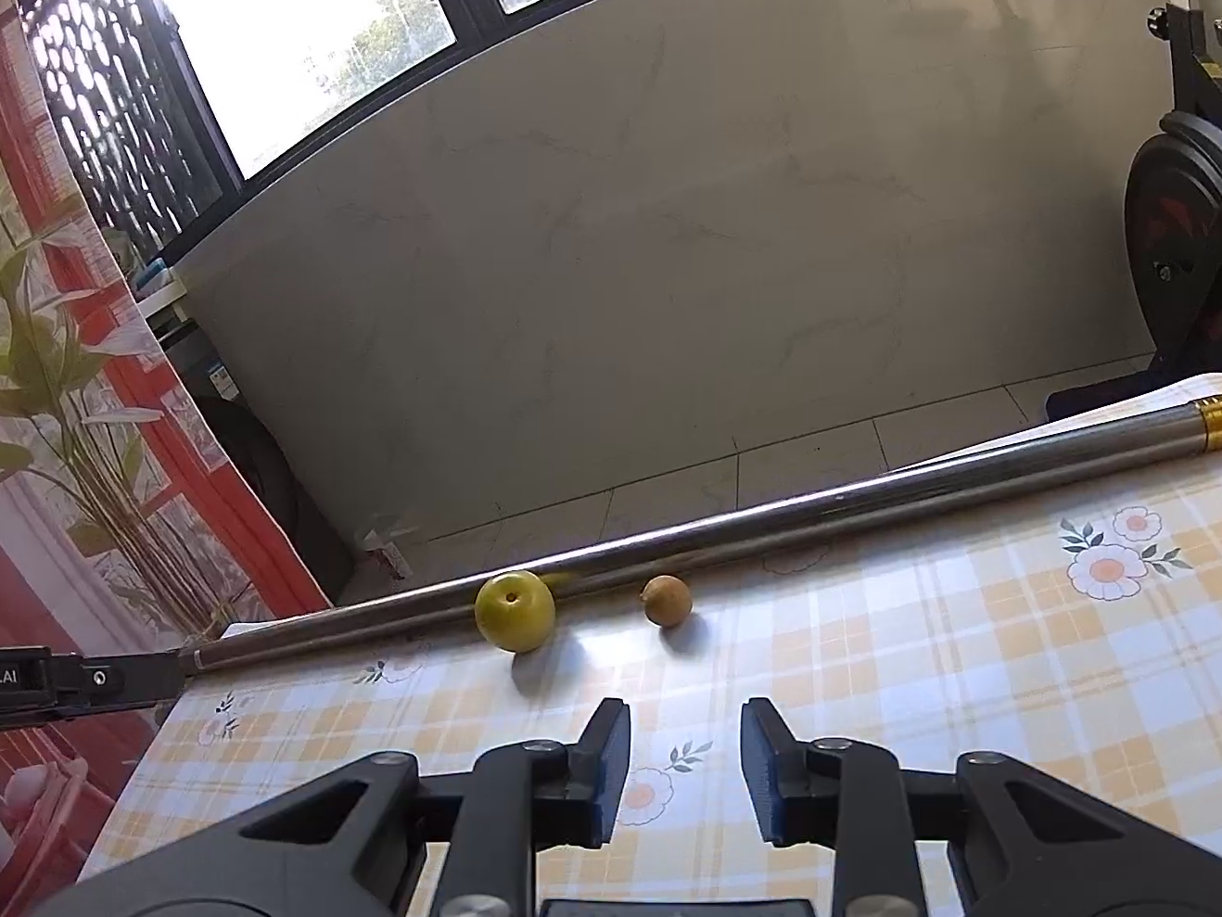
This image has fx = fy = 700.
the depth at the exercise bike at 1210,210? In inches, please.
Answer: 26.8 inches
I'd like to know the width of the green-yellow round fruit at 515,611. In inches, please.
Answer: 1.9 inches
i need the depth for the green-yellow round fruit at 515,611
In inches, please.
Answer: 14.9 inches
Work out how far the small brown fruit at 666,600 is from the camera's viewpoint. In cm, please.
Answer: 36.2 centimeters
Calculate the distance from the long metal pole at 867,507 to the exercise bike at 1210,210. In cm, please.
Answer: 86.4 centimeters
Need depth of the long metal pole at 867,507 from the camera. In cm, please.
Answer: 36.3 centimeters
